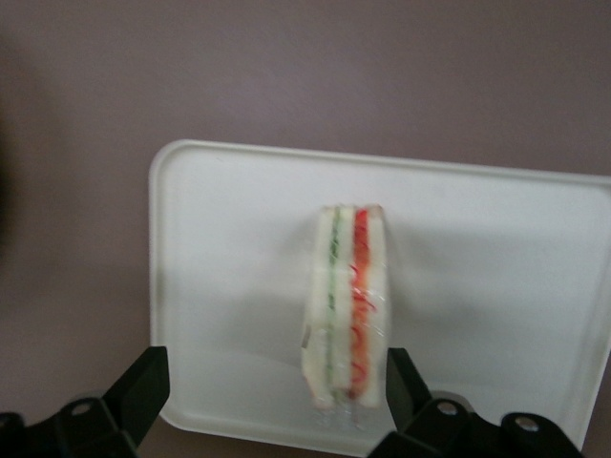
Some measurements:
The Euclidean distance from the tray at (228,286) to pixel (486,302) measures 21.6 centimeters.
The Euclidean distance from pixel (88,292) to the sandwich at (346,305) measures 24.7 centimeters.
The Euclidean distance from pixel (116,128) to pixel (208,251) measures 12.7 centimeters.
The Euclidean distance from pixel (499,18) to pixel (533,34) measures 2.6 centimeters.
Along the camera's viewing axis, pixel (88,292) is 33.9 centimeters out.
